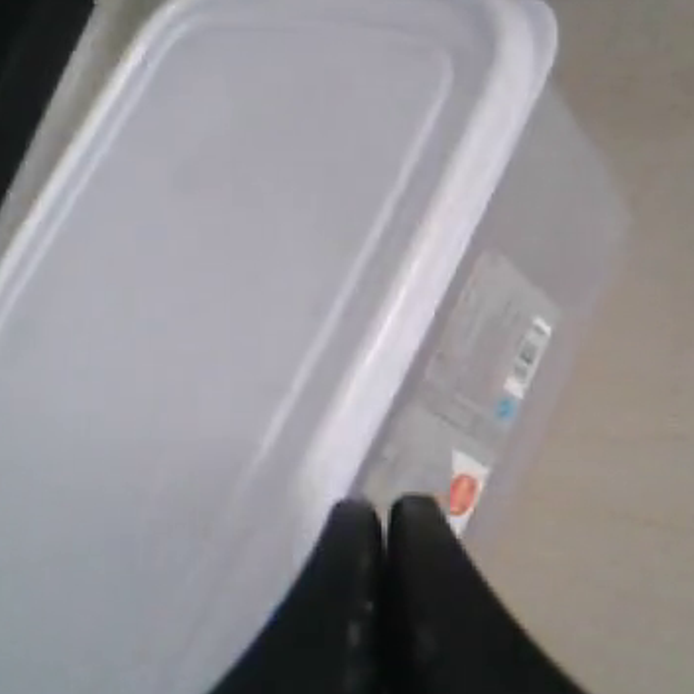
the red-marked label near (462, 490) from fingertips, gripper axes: right: 17 millimeters, down: 29 millimeters, forward: 66 millimeters
